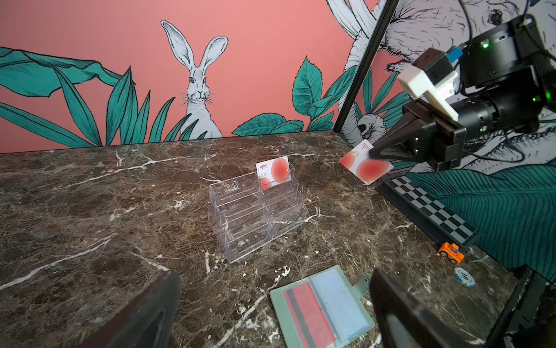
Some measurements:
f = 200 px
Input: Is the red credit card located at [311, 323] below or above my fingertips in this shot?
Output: below
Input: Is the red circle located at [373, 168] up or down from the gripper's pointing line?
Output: down
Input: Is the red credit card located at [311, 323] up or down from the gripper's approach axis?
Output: down
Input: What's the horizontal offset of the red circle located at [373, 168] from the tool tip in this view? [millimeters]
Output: right by 180 millimeters
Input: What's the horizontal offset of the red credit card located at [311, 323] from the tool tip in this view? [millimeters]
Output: right by 65 millimeters
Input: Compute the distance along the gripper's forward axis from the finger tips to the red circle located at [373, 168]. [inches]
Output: 9.4 inches
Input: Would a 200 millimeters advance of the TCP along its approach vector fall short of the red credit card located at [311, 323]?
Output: no
